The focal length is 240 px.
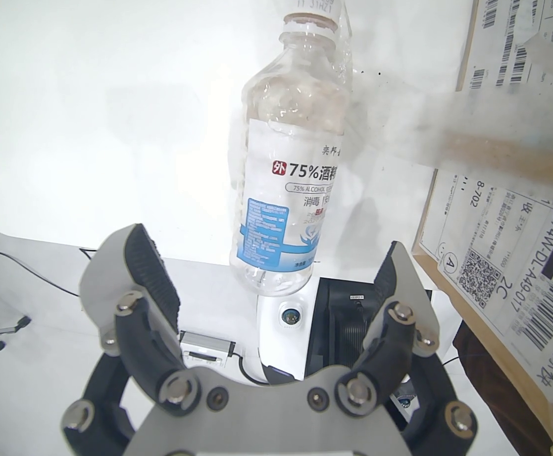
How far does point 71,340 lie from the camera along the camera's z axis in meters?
1.211

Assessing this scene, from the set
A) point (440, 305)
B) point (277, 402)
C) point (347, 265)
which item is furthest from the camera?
point (440, 305)

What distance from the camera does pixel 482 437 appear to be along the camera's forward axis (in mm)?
1411

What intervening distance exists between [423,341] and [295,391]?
50mm

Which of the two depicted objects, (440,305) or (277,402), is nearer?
(277,402)

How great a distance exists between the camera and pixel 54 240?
0.767 feet

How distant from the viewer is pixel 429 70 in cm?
16.1

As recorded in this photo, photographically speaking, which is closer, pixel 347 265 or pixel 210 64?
pixel 210 64

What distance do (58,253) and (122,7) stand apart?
127.1cm

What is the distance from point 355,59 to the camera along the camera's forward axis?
15.9 cm

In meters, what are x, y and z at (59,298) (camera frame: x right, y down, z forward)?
(-1.111, 0.361, 1.115)

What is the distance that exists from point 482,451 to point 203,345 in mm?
2068

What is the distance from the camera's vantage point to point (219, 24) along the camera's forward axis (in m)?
0.149

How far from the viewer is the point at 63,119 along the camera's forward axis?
0.589 ft

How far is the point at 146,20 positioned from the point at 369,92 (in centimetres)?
16.0

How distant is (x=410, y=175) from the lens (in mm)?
197

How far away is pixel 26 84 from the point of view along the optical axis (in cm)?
16.6

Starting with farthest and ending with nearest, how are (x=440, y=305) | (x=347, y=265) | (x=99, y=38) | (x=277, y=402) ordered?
(x=440, y=305) > (x=347, y=265) > (x=99, y=38) > (x=277, y=402)

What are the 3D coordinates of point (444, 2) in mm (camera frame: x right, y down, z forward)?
(109, -147, 143)

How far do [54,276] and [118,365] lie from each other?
142.8 cm

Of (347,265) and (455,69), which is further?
(347,265)

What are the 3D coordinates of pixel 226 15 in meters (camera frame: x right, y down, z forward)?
(-0.032, -0.138, 0.147)

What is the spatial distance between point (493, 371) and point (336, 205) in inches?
39.39
